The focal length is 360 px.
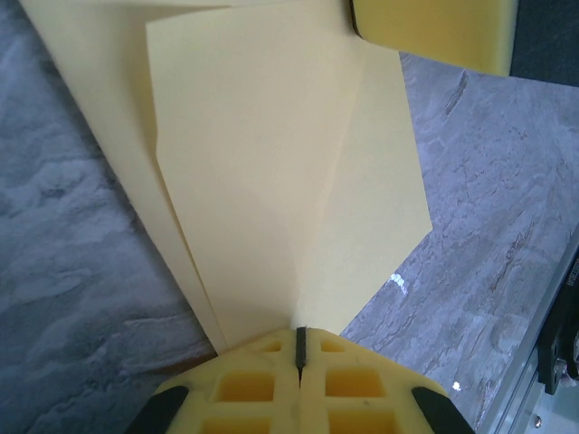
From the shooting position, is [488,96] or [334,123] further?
[488,96]

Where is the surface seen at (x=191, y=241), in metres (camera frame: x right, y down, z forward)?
(-0.020, 0.005, 0.071)

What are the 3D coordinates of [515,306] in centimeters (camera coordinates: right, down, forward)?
(14.7, 5.9, 23.3)

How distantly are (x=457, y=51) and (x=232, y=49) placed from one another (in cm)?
5.0

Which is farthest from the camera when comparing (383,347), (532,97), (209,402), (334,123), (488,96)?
(532,97)

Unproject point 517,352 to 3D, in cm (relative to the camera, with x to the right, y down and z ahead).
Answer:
(15.9, 9.6, 25.0)

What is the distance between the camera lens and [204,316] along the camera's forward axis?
0.248 feet

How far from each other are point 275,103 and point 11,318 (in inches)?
2.49

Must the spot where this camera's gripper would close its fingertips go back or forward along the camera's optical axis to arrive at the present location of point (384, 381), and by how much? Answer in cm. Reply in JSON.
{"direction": "back", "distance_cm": 2.9}

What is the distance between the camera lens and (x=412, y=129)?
0.406ft

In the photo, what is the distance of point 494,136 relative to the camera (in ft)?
0.573

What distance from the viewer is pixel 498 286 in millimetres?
204

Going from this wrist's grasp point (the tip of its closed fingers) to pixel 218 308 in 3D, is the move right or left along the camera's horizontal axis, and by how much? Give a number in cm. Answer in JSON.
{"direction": "left", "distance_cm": 1.8}

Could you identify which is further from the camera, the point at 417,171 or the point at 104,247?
the point at 417,171

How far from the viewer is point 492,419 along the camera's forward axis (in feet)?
0.754

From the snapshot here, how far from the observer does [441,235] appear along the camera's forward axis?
148 millimetres

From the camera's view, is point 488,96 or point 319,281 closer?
point 319,281

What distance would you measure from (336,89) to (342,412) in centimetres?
7.6

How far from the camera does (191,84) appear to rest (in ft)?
0.220

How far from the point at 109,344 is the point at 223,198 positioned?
0.035m

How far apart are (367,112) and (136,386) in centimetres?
9.1

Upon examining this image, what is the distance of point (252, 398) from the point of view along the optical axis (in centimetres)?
7.1

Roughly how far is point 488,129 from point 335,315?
125 mm

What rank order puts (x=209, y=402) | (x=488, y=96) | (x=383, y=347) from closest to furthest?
1. (x=209, y=402)
2. (x=383, y=347)
3. (x=488, y=96)

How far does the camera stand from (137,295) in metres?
0.066

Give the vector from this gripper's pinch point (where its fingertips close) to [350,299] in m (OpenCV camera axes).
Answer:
(0.016, -0.009, 0.018)

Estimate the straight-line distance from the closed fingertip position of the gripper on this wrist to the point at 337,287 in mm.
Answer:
23
